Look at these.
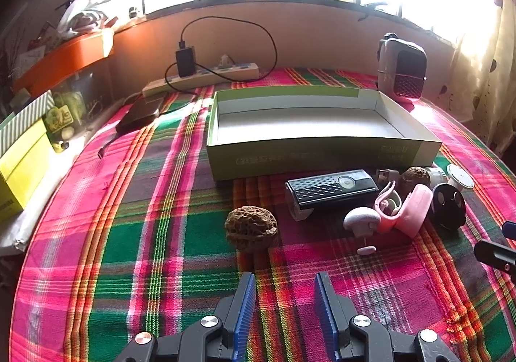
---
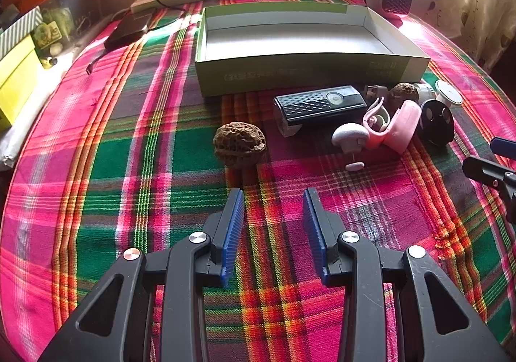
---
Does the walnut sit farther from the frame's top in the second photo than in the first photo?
no
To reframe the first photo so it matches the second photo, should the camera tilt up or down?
down
